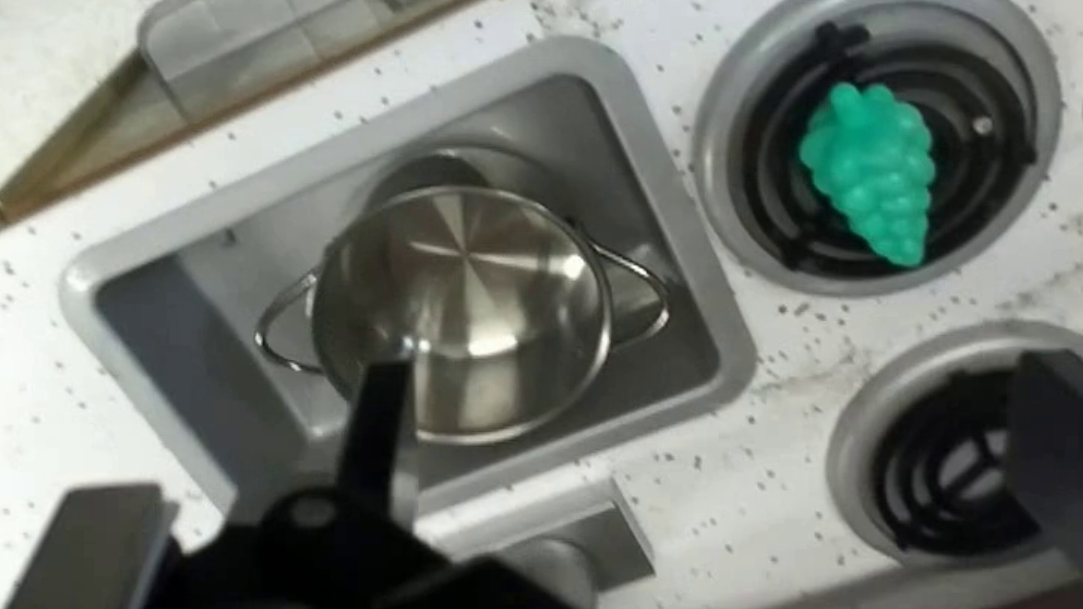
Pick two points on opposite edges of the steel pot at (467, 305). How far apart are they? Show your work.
Actual span ~ 12.9 cm
Edge pixels: (330, 243), (593, 378)
Apparent span = sqrt((593 - 330)**2 + (378 - 243)**2) = 296 px
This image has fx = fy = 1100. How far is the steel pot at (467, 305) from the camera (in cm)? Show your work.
Depth = focal length * actual span / apparent span = 1100 * 12.9 / 296 = 47.9 cm
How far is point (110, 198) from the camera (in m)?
0.433
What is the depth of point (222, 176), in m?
0.430
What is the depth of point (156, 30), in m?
0.546
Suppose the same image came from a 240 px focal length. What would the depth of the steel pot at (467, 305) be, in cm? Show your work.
Depth = focal length * actual span / apparent span = 240 * 12.9 / 296 = 10.5 cm
